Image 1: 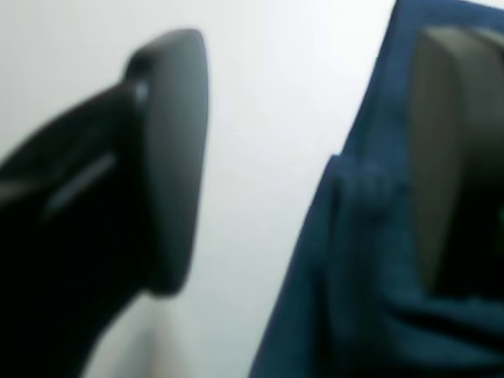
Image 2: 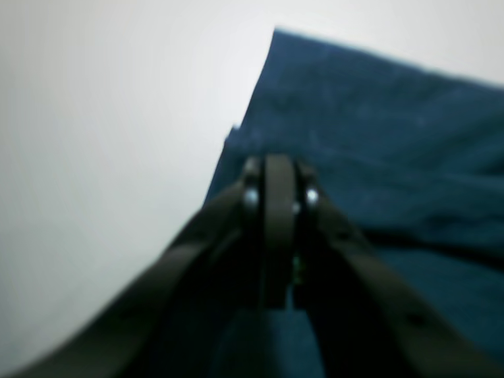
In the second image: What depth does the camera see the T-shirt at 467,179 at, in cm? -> roughly 17.2 centimetres
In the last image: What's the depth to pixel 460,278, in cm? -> roughly 16.8 centimetres
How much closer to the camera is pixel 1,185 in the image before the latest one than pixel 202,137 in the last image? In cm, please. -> 10.9 centimetres
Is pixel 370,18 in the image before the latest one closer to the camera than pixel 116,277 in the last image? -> no
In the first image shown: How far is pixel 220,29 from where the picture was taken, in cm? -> roughly 20.3 centimetres
